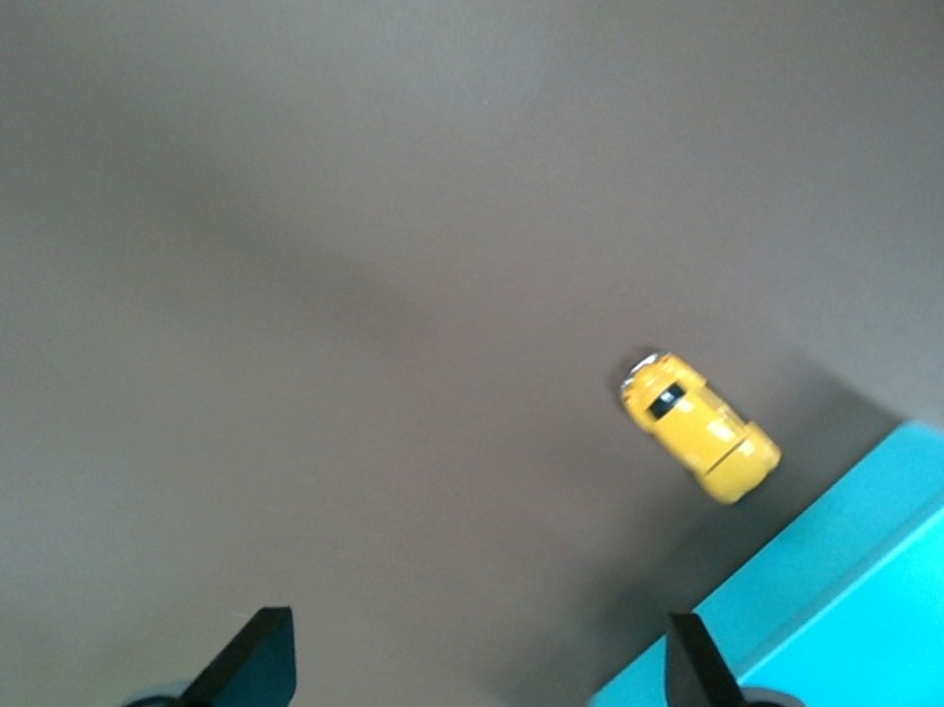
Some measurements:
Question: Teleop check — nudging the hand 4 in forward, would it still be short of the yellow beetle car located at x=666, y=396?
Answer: yep

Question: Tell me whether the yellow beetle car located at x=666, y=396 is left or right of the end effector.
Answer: right

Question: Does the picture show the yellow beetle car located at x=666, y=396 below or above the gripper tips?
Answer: above

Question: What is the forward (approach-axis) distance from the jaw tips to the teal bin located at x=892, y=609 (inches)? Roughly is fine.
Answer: 10 in

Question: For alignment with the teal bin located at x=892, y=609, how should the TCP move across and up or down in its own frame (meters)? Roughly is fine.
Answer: 0.26 m to the right; 0.12 m down

